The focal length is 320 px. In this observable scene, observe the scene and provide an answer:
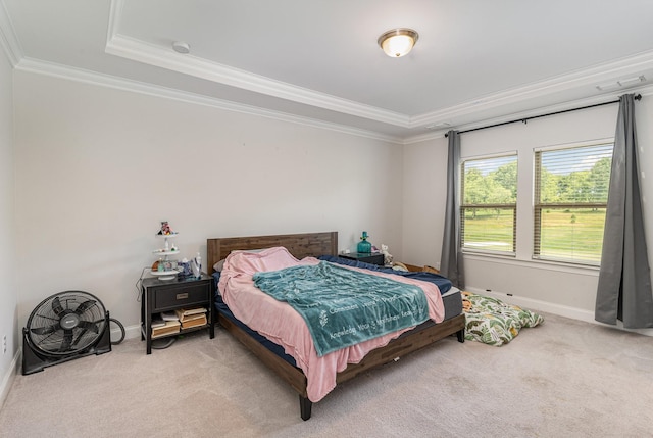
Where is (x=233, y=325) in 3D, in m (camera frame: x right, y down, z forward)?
(-0.89, 1.01, 3.11)

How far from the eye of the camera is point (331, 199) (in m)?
4.88

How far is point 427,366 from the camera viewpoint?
273 cm

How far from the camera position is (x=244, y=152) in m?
4.03

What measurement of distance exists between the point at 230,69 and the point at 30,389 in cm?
309

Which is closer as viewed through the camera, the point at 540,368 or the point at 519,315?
the point at 540,368

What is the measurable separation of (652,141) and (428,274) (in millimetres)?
2689

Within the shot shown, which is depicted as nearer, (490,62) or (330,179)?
(490,62)

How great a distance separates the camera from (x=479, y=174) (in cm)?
486

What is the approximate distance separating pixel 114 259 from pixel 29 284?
650 millimetres

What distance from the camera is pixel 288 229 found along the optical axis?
14.5 feet

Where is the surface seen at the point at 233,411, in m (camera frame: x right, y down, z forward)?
(-0.61, 1.26, 2.12)

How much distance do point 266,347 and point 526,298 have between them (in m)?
3.61

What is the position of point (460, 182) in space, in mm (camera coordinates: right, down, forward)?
(2072, -567, 5016)

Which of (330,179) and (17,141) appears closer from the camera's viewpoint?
(17,141)

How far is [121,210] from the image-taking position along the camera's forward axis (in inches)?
127

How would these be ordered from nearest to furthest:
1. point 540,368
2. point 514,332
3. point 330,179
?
point 540,368
point 514,332
point 330,179

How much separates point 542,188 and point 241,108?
12.9ft

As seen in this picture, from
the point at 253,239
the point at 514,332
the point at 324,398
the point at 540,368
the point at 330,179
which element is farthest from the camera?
the point at 330,179

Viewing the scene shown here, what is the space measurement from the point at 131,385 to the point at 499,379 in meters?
2.80

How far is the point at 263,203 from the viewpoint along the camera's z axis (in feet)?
13.8

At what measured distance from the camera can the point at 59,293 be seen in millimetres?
2795

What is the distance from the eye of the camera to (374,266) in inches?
150
